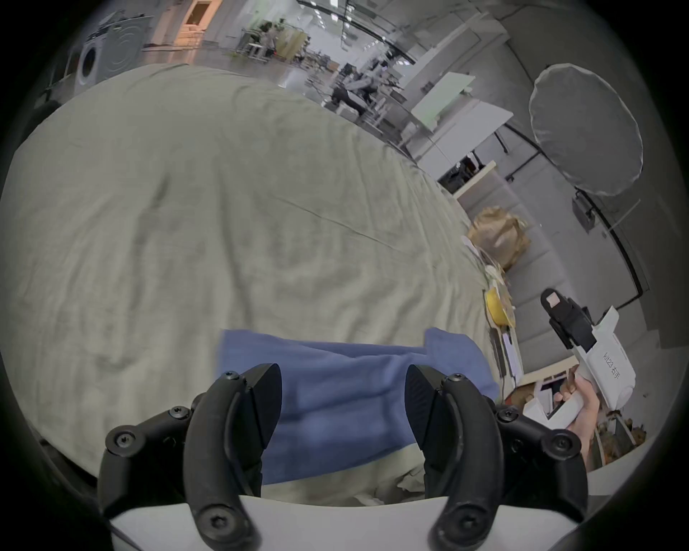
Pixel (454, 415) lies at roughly 2 inches from the camera.
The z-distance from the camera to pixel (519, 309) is 29 inches.
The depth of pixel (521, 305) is 29 inches.
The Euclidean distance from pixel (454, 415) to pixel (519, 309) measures 41 inches.
